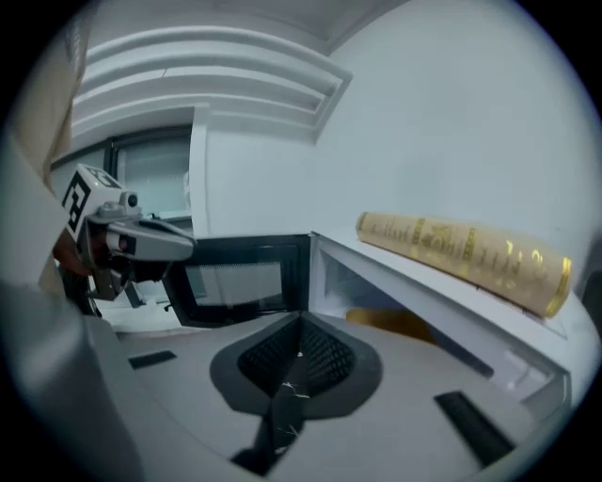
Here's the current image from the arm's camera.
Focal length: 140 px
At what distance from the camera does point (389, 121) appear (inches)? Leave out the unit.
22.7

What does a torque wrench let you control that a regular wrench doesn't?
How tightly a fastener is turned

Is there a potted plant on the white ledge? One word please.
No

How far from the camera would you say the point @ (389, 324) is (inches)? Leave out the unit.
9.1

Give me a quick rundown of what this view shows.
It's a fisheye view of a pale-walled indoor space, with a gold and cream cylinder lying on a white ledge to the right. A gripper-like device with a black and white marker cube is on the left, in front of a dark-framed window or door. A dark, pointed gripper part with a textured inside is at the bottom center.

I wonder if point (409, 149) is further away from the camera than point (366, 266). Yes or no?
yes

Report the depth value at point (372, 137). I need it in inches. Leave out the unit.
27.5

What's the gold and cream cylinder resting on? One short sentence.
It's lying on top of a white ledge on the right.

